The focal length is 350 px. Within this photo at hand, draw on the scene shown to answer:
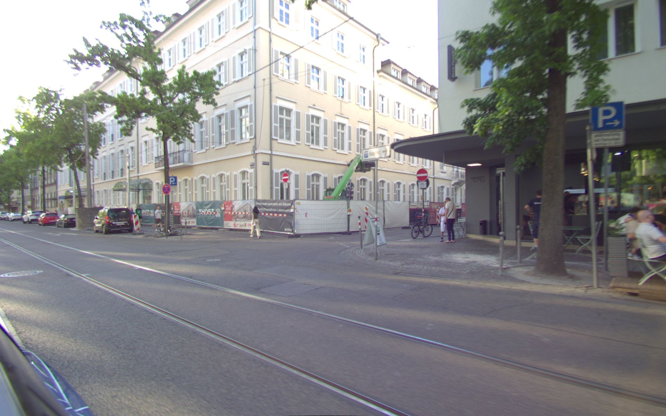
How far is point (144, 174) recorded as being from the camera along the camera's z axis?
108 feet

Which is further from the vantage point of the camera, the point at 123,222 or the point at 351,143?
the point at 351,143

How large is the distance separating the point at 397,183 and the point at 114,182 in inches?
1231

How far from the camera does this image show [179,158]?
1105 inches

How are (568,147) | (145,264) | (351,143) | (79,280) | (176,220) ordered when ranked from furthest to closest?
(351,143) > (176,220) > (145,264) > (79,280) > (568,147)

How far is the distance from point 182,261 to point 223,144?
1566cm

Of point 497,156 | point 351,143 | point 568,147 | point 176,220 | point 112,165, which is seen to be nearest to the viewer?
point 568,147

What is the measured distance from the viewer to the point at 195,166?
26319 millimetres

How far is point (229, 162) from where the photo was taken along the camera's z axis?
23.4 m

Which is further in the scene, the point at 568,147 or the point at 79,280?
the point at 79,280

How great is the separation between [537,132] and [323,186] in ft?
60.4

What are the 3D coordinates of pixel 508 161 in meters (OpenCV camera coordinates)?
(6.77, -1.65, 12.98)

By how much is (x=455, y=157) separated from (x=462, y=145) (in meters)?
1.18

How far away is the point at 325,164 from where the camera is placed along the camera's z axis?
25.6 meters

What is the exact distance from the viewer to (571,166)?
17.9 m

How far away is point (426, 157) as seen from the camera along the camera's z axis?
1483 cm

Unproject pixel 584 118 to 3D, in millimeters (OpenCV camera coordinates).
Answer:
(6345, -2123, 8559)

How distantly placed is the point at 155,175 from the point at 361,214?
68.6ft

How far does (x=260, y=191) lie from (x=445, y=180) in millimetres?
27199

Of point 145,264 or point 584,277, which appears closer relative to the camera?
point 584,277

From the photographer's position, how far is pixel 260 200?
2103 centimetres

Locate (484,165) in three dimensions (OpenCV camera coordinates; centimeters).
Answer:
(643, -164, 1421)

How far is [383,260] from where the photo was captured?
994 cm
